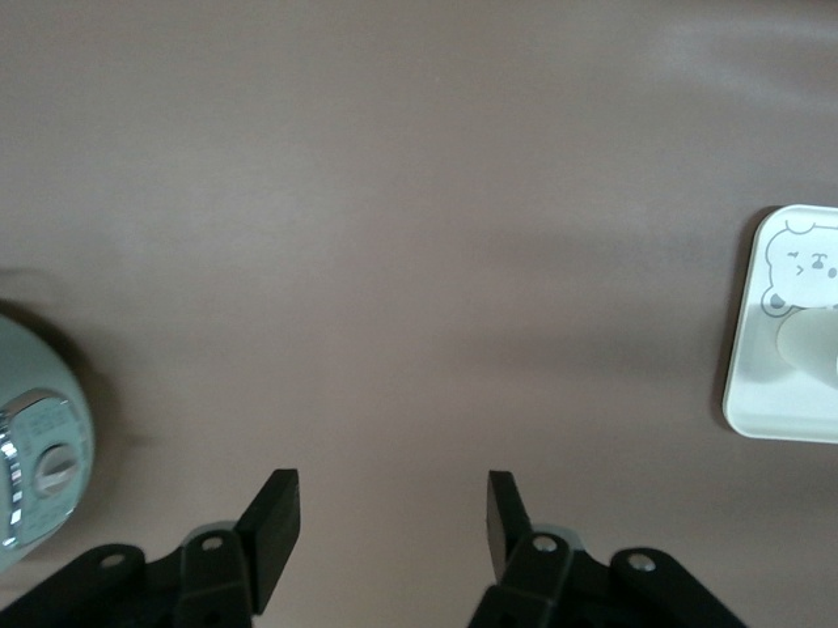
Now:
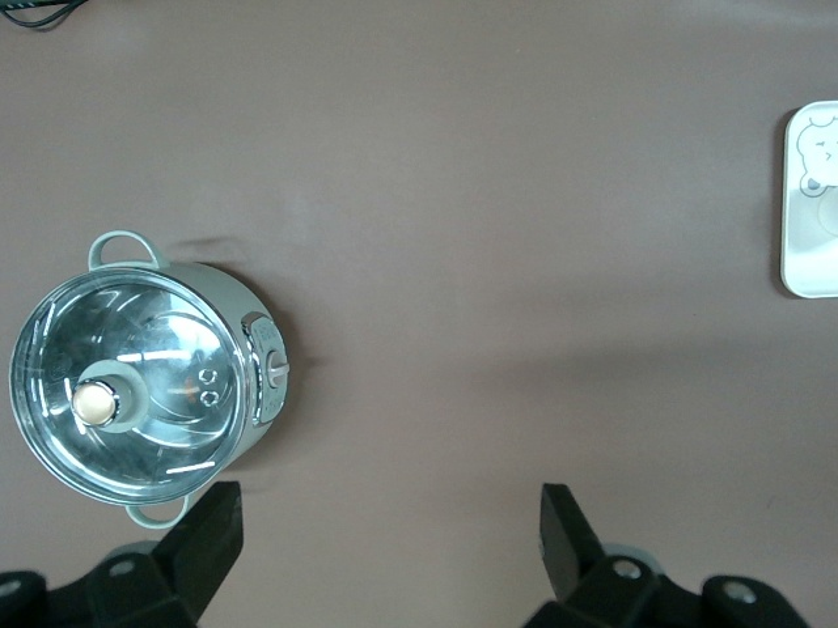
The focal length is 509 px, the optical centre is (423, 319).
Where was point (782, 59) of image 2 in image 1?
[765, 142]
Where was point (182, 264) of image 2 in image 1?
out of view
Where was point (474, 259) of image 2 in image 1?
[354, 340]
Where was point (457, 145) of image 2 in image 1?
[346, 192]
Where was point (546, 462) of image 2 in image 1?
[418, 587]
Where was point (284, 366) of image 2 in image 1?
[76, 464]
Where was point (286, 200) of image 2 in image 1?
[112, 233]
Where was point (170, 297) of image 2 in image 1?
out of view
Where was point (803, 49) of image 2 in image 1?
[791, 134]
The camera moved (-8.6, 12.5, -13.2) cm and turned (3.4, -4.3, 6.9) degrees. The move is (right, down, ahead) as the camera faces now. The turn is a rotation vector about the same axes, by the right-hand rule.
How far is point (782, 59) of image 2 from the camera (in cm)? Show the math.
Match in image 1: (765, 142)
Lens distortion: small
Corrected for the turn = (765, 142) rotated by (-3.4, 4.3, -6.9) degrees = (792, 124)
Disparity in y = 124 - 59 = 65 px
Pixels from centre = 124 - 319 = -195 px
Depth = (focal length · move down - pixels from centre · move ahead) / disparity = (509 · 12.5 - (-195) · (-13.2)) / 65 = (6362.5 - 2574) / 65 = 3788.5 / 65 = 58.3 cm
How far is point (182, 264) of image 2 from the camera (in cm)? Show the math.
Match in image 1: out of view, so can't triangulate
Estimated depth ≈ 56.1 cm
